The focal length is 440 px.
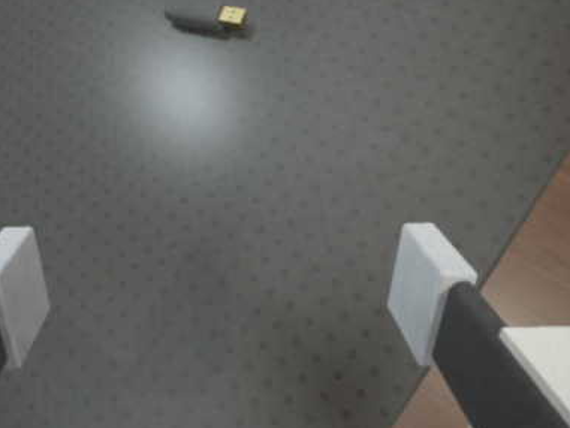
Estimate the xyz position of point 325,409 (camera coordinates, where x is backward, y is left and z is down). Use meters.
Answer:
(-0.175, -0.013, 0.072)

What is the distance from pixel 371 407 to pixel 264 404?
0.130 ft

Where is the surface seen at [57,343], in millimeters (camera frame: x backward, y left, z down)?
(-193, 105, 60)

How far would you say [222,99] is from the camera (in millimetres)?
211

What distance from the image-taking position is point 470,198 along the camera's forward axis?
0.19m

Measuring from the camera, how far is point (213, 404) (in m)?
0.18

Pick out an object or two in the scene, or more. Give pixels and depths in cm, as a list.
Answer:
- plug [204, 14]: 21.0 cm

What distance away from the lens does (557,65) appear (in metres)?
0.20

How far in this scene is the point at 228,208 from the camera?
0.20 m

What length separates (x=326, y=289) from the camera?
0.18 meters

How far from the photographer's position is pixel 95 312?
0.19 meters

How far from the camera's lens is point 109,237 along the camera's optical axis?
0.20 m
